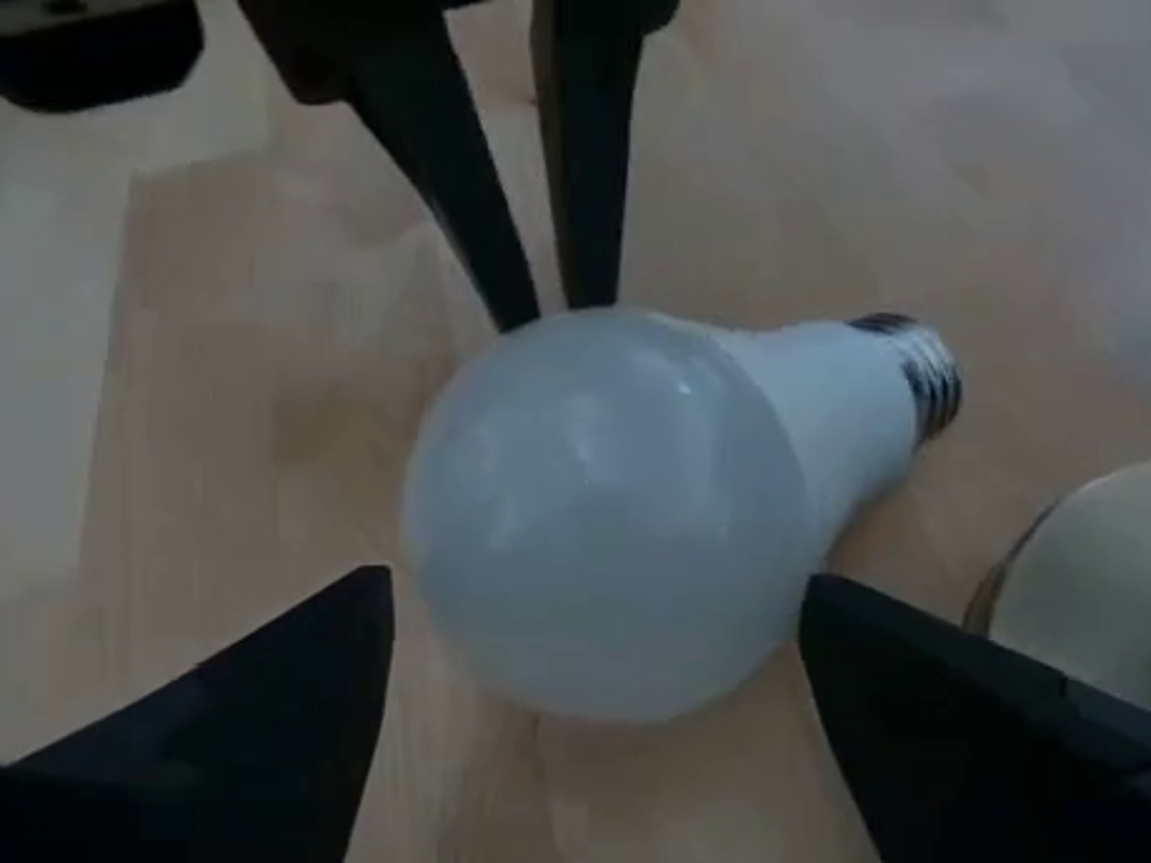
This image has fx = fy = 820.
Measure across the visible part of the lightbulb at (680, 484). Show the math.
True span ~ 5.3 cm
Endpoints: (673, 716), (685, 321)
Span in pixels = sqrt((685 - 673)**2 + (716 - 321)**2) = 395 px
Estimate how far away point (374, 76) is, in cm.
12.7
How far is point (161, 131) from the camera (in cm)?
26.0
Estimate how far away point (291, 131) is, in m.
0.250
